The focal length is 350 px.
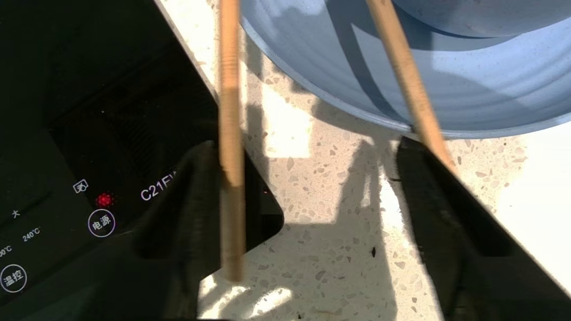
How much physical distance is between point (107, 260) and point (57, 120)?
68mm

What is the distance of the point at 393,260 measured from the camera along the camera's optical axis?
5.89 inches

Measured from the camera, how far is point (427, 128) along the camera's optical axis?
117mm

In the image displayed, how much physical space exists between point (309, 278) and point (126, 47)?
0.438ft

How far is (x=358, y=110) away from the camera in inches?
4.98

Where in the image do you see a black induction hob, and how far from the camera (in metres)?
[42,132], 0.156 metres

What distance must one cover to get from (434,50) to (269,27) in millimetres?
71

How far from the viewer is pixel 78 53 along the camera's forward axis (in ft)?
0.52

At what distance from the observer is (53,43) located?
0.16 meters

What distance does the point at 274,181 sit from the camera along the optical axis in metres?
0.15

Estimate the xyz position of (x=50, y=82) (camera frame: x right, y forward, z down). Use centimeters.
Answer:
(-10.9, 15.8, -3.6)

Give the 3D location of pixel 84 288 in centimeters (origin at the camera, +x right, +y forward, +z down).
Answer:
(-8.9, 14.9, 5.7)

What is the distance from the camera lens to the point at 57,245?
151 millimetres

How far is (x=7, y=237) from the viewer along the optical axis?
15.2cm

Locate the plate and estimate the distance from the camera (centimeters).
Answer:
(310, 52), 14.3 centimeters

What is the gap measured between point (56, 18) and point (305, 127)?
0.13 m
